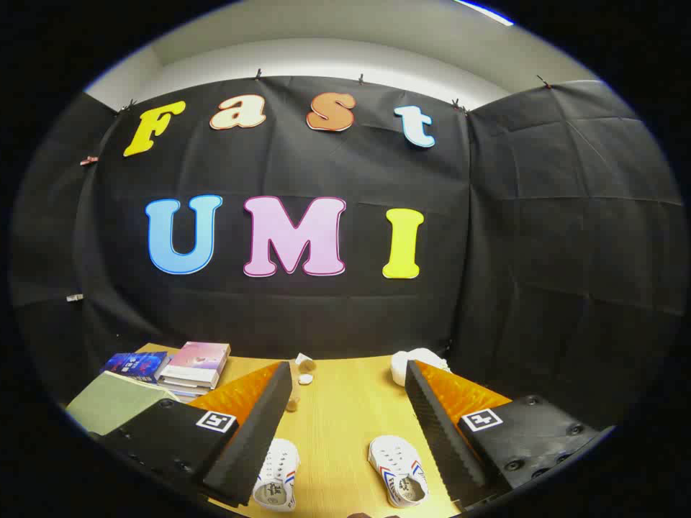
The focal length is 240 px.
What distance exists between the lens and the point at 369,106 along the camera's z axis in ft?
2.793

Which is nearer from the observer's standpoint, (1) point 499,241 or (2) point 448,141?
(1) point 499,241

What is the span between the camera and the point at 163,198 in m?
0.688

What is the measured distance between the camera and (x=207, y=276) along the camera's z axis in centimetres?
74.7

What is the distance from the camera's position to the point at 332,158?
82.6 cm

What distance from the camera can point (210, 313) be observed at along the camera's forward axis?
0.757 m

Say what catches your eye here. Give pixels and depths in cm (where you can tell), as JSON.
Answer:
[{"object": "wooden table", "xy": [347, 403], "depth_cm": 49.5}, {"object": "green storage box", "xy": [110, 403]}]

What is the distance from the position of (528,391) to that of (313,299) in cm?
93.0

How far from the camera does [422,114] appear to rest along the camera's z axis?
90.1cm

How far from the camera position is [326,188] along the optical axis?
823mm

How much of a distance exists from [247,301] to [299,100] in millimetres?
974

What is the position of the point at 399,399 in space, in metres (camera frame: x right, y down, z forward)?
(0.138, 0.414, 0.495)

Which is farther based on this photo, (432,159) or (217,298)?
(432,159)

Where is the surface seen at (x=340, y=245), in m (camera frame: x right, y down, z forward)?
(-0.019, -0.055, 0.838)

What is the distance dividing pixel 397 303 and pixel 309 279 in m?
0.358

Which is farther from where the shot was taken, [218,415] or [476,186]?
[476,186]

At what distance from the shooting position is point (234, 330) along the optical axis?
773 millimetres

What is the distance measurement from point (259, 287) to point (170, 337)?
0.514 meters
